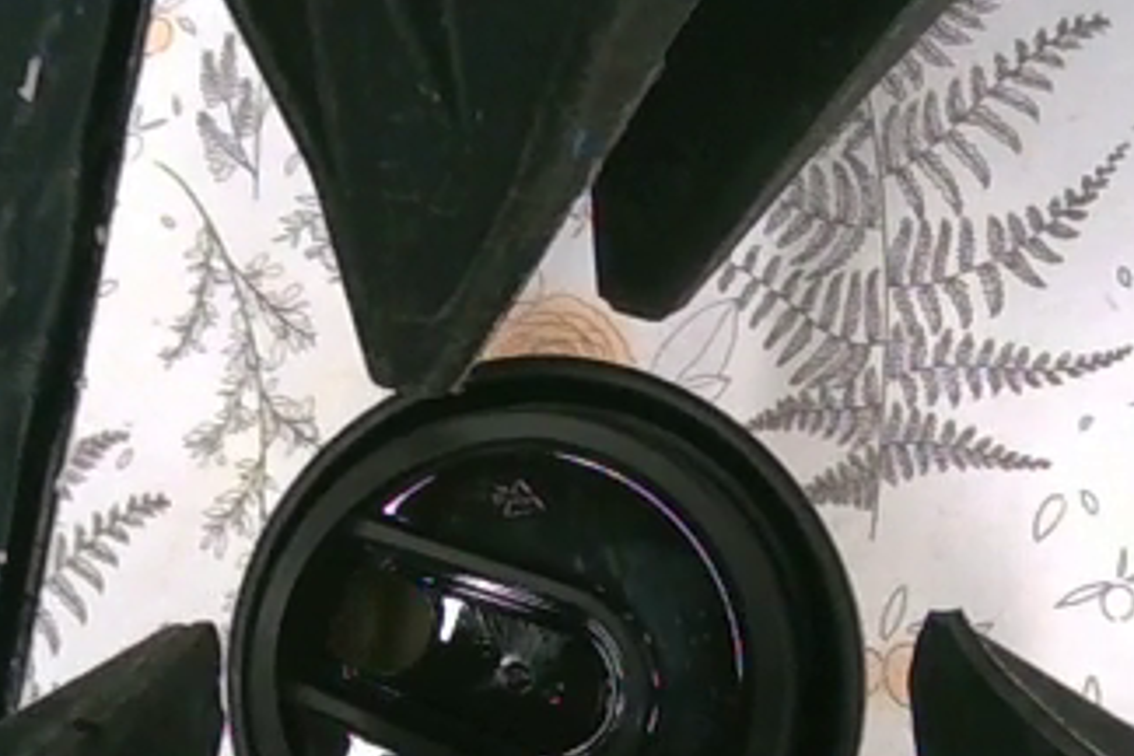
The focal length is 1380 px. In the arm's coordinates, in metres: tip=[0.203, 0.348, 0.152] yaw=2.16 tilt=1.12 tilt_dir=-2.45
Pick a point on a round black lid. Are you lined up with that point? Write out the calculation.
Round black lid: pixel (547, 680)
Spot straight below the gripper: (613, 679)
Error right in the image ≈ -0.009 m
Error up in the image ≈ 0.000 m
Image right, in the arm's axes = (cos(yaw), sin(yaw)) = (cos(2.16), sin(2.16)) = (-0.556, 0.831)
Image up, in the arm's axes = (-sin(yaw), cos(yaw)) = (-0.831, -0.556)
Move = error right × image right + error up × image up = -0.009 × (-0.556, 0.831) + 0.000 × (-0.831, -0.556) = (0.005, -0.007) m
Goal = tip + move = (0.203, 0.348) + (0.005, -0.007) = (0.208, 0.341) m
Length of the move = √(0.005² + (-0.007)²) = 0.009 m
Lined up (within 0.02 m)? 0.009 < 0.02, so yes
